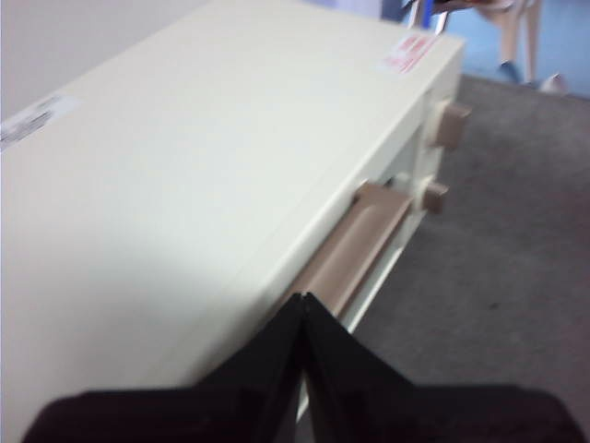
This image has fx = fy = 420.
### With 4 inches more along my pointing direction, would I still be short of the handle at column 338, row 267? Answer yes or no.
No.

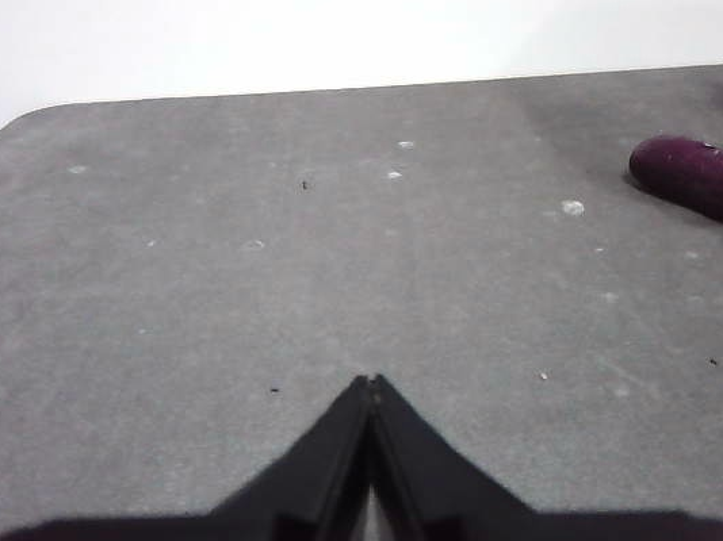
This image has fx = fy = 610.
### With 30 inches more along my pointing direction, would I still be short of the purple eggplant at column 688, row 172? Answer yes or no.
No.

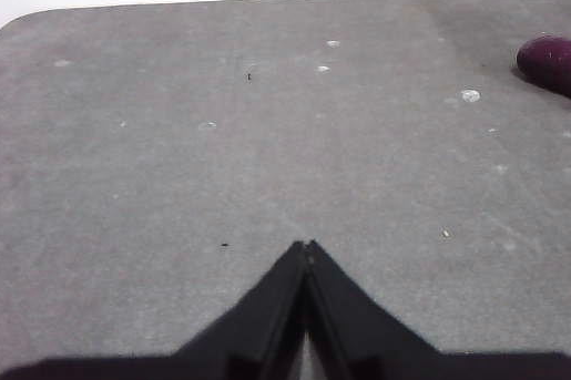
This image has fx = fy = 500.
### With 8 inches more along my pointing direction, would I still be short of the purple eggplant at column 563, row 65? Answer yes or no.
Yes.

